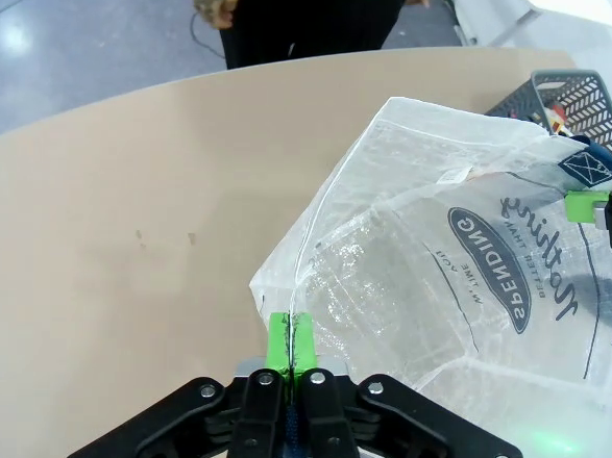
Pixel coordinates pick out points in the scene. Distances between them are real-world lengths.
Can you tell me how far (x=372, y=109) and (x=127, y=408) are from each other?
476 mm

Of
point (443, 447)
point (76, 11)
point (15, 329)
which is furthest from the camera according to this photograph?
point (76, 11)

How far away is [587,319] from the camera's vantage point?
9.27 inches

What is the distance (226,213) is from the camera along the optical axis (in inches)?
16.35

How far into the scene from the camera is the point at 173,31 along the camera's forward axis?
1.439 metres

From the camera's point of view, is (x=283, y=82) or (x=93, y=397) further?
(x=283, y=82)

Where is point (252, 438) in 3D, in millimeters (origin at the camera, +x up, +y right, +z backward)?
(-49, -13, -78)

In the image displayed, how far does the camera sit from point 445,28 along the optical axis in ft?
6.092

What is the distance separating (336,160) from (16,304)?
16.77 inches

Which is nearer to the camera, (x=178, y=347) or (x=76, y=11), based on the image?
(x=178, y=347)

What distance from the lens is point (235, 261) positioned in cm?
40.9

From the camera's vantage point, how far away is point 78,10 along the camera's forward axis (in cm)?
136.6

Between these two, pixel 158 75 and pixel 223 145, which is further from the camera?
pixel 158 75

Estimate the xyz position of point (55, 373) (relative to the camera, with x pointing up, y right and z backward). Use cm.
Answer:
(-16.1, -28.5, -34.0)

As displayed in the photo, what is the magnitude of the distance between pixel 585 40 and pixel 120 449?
173.5 cm

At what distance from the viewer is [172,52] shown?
4.661 ft

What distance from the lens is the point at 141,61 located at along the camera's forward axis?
1384 millimetres

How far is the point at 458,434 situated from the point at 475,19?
2.234 metres

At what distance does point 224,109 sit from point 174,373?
0.311m

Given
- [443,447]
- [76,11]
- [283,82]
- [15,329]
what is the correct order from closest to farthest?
[443,447] → [15,329] → [283,82] → [76,11]

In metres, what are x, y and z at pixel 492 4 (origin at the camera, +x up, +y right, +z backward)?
(1.187, 0.971, -1.564)

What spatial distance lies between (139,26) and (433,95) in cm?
148.2

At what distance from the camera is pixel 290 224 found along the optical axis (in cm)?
43.0
